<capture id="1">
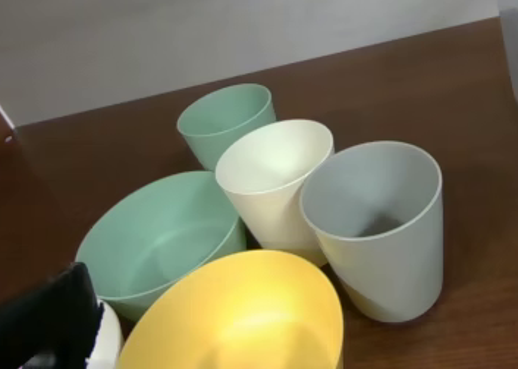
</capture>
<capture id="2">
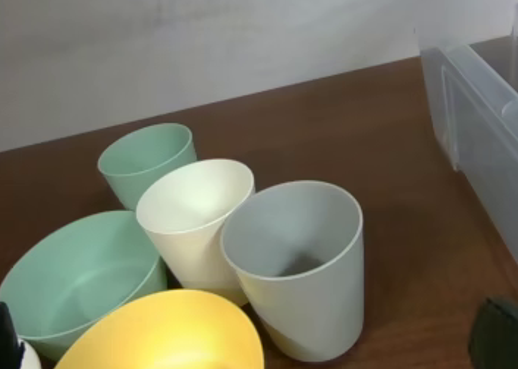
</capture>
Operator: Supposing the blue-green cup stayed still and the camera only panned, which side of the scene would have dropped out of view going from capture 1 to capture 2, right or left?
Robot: left
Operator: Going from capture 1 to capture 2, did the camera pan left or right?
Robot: right
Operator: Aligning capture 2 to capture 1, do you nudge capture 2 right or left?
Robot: right
